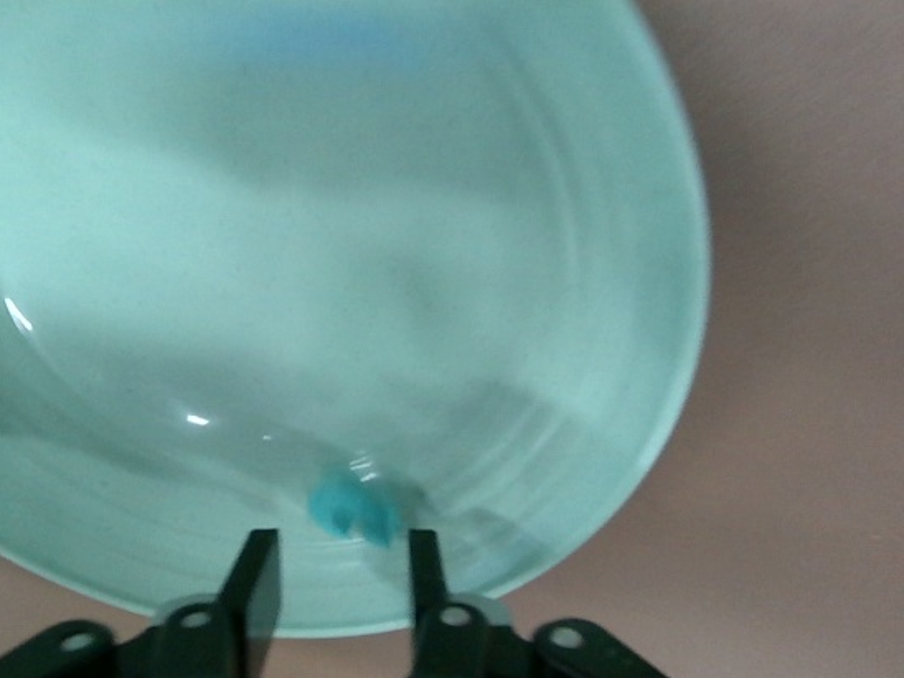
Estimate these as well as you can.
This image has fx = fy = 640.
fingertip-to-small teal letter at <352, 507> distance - 1.5 centimetres.
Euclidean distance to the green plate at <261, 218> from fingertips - 9.0 centimetres.
